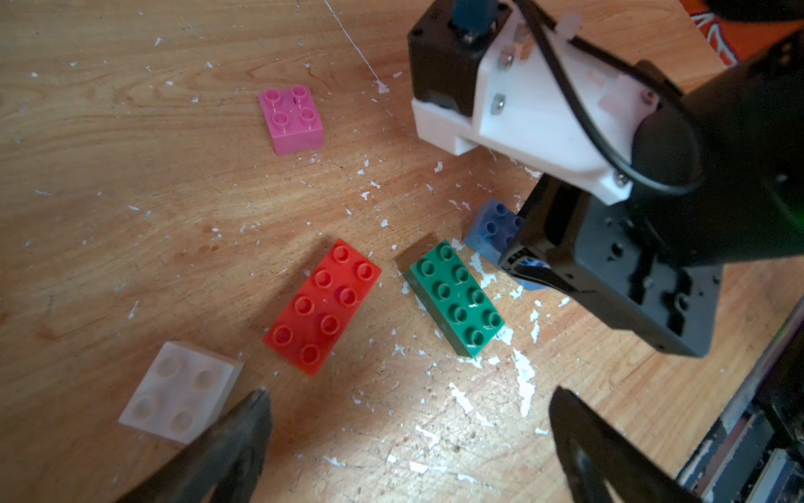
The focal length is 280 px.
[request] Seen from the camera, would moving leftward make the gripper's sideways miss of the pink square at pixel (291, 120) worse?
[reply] No
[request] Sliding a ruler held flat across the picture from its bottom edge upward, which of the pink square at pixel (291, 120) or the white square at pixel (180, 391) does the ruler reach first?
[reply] The white square
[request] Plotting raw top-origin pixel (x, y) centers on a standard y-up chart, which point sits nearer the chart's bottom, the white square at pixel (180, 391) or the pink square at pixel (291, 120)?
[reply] The pink square
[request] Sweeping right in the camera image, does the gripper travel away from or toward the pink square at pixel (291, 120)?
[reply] Away from
